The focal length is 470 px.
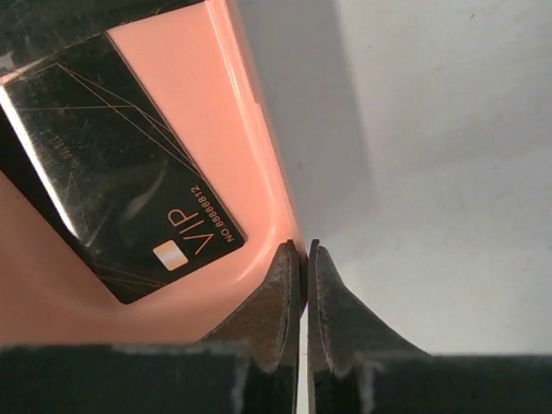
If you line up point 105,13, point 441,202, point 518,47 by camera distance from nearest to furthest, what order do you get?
point 105,13 < point 518,47 < point 441,202

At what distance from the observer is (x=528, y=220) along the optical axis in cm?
19.3

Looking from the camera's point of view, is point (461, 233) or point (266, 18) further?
point (461, 233)

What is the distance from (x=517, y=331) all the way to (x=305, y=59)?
0.168 m

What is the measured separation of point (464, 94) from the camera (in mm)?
165

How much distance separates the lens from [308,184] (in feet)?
0.576

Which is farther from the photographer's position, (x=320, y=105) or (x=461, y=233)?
(x=461, y=233)

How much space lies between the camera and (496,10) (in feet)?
0.502

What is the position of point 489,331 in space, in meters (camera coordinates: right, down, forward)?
(0.103, 0.060, 0.220)

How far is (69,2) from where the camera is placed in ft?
0.438

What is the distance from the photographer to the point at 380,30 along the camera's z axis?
0.153 metres

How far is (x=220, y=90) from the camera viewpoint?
14.9cm

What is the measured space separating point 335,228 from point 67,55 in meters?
0.109

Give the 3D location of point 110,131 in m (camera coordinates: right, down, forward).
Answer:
(-0.051, -0.024, 0.151)

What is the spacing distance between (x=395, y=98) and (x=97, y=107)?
0.098 meters

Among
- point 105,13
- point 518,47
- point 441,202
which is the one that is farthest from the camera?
point 441,202

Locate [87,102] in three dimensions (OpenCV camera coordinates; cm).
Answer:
(-5.7, -3.2, 14.6)

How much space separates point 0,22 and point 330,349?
0.127m

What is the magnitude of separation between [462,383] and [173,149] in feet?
0.448

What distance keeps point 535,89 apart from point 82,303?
18.2 centimetres

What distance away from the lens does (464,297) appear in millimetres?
208

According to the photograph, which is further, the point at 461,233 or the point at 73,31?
the point at 461,233

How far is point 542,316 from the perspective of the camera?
21.9 cm
